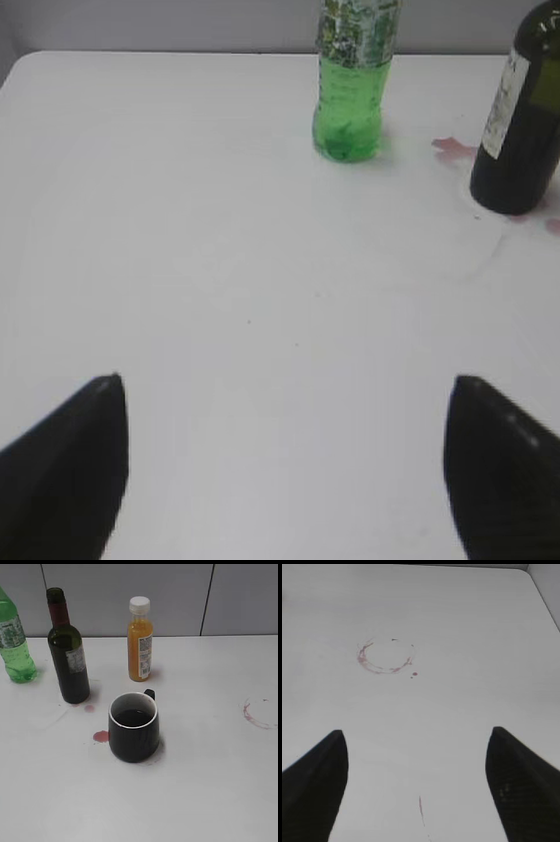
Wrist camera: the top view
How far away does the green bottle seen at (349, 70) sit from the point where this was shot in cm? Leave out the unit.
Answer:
50.8
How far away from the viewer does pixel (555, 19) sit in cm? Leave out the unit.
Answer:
40.7
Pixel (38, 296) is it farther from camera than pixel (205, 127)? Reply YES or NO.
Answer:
NO
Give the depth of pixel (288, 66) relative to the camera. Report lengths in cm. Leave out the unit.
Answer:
69.8
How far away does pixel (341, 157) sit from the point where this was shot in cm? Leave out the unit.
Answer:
57.9
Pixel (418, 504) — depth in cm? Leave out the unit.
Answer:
36.9
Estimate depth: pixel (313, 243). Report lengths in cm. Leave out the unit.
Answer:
50.9
